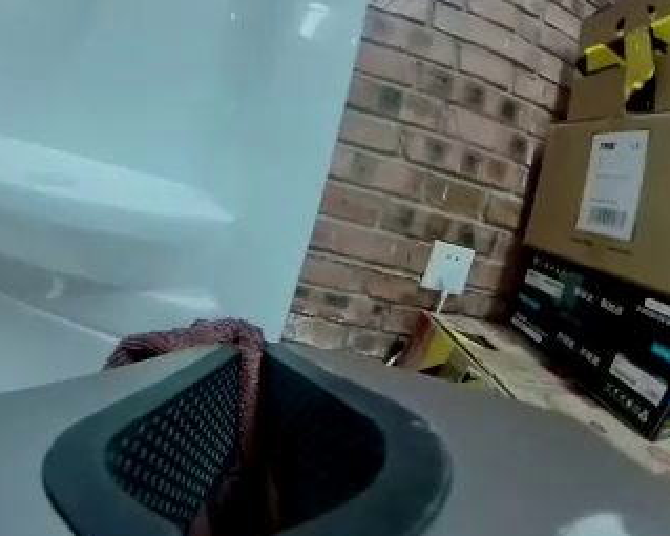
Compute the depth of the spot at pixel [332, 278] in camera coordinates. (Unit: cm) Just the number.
56.9

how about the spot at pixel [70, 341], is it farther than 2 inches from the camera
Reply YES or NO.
YES

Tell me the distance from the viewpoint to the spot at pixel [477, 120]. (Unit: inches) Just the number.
20.8

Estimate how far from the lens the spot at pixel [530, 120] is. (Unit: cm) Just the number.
54.9

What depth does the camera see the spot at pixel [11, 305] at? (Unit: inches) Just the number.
3.6

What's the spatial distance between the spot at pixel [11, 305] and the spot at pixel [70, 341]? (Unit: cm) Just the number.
3.1

